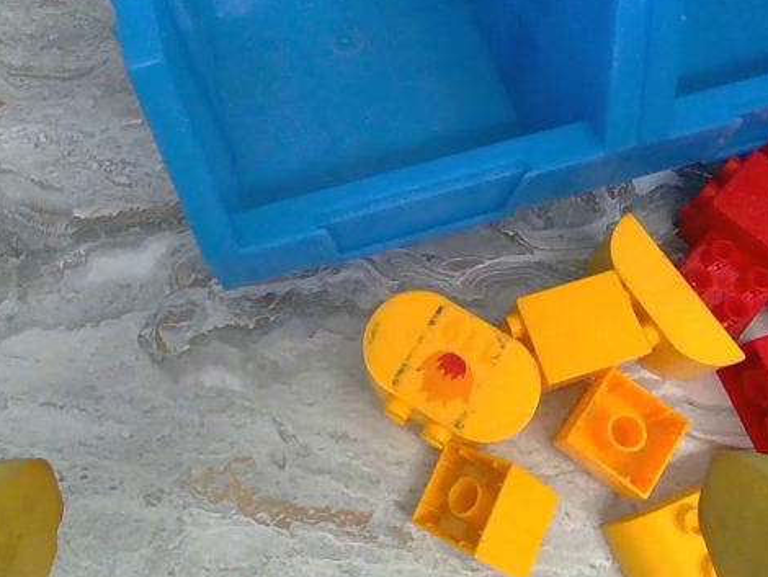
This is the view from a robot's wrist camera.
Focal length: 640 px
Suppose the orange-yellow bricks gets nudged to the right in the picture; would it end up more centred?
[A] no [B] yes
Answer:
A
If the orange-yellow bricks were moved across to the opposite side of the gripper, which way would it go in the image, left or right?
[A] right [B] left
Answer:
B
